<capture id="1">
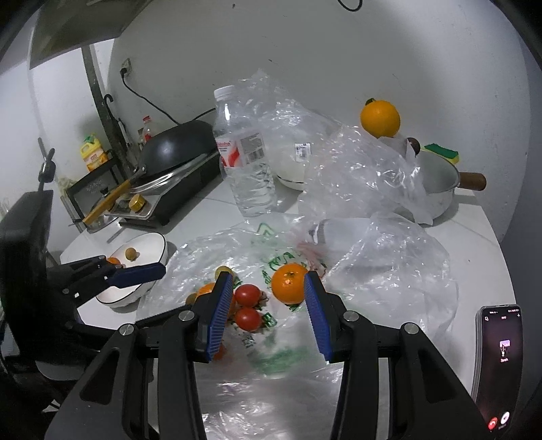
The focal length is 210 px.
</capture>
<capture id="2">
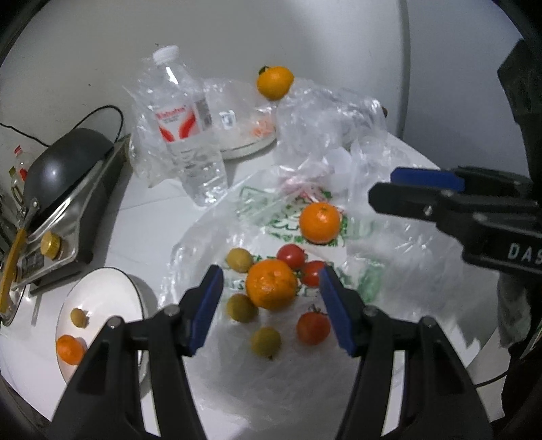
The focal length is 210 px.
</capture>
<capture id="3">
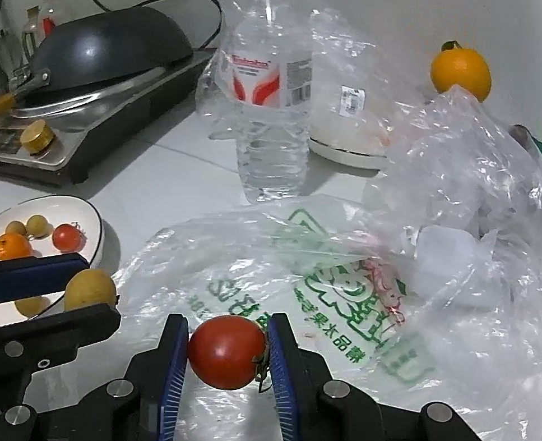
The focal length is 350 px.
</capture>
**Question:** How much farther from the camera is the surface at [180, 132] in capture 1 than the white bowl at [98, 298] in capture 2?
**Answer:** 33.0 centimeters

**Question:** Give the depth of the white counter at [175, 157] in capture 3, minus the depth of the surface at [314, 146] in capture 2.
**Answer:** 20.2 centimeters

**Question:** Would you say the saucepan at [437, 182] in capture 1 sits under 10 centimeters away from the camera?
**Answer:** no

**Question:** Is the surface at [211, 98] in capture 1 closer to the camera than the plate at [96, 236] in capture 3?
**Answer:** no

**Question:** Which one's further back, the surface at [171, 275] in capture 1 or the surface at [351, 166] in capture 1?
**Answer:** the surface at [171, 275] in capture 1

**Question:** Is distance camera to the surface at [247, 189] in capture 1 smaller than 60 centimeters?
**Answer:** yes

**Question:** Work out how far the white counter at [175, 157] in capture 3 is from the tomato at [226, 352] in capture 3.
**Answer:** approximately 36.7 centimeters

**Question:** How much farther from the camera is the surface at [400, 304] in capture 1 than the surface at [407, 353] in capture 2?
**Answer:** 8.7 centimeters

